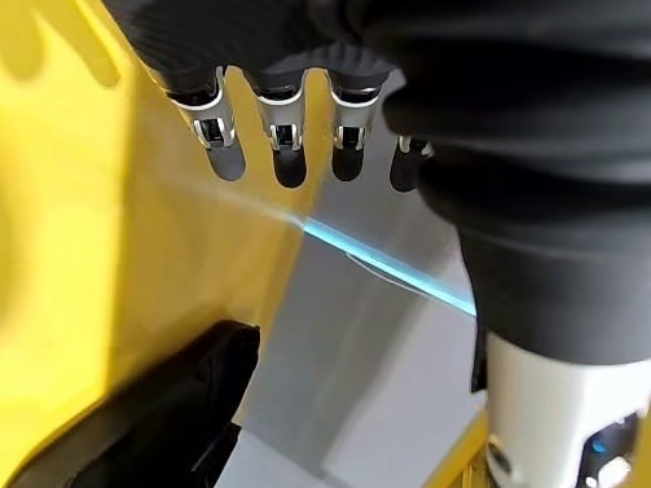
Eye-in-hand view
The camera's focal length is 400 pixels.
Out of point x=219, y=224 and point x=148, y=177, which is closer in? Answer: Point x=148, y=177
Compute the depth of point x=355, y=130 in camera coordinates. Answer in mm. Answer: Approximately 172 millimetres
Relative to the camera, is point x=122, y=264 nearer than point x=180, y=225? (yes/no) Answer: Yes
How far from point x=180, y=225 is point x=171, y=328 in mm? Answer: Approximately 97 millimetres
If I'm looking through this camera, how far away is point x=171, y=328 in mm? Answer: Approximately 322 millimetres
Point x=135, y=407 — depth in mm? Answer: Approximately 288 millimetres
